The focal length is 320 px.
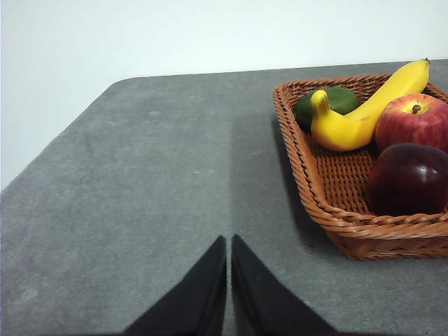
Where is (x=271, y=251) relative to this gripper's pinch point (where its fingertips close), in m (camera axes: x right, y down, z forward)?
(0.035, 0.040, 0.142)

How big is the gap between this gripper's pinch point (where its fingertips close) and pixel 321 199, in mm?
121

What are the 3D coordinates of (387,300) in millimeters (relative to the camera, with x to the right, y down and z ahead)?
(110, 92, 223)

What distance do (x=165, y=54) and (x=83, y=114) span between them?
0.23m

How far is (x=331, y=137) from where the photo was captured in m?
0.33

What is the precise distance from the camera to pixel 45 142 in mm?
797

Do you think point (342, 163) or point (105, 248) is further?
point (342, 163)

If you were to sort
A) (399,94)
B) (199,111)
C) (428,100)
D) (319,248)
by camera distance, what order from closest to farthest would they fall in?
(319,248)
(428,100)
(399,94)
(199,111)

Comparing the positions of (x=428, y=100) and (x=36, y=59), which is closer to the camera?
(x=428, y=100)

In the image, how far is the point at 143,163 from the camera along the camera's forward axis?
400mm

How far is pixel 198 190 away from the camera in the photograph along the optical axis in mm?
344

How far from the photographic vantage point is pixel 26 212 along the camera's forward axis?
330 millimetres

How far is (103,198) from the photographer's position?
1.122 feet

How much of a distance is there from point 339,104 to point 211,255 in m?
0.33

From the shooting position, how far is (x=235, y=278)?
0.11m

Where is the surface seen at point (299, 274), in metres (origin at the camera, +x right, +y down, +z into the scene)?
(0.054, 0.081, 0.246)

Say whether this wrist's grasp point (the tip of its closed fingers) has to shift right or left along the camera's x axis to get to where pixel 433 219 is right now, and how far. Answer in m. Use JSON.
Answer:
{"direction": "right", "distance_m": 0.128}

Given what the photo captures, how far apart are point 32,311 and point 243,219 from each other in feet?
0.59

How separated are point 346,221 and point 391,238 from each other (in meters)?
0.03

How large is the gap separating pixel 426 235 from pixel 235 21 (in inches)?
22.92

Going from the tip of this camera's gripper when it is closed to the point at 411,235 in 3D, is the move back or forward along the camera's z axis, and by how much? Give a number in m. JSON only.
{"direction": "forward", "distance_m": 0.077}

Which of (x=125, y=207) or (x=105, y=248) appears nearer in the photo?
(x=105, y=248)

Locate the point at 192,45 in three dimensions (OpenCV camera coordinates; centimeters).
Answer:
(-7.9, -26.3, 68.0)

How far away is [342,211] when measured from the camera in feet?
0.70

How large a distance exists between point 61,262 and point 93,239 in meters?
0.03

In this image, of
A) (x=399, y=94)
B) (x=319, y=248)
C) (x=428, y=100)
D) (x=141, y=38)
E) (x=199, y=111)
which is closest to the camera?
(x=319, y=248)

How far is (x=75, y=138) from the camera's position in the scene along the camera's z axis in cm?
46.9
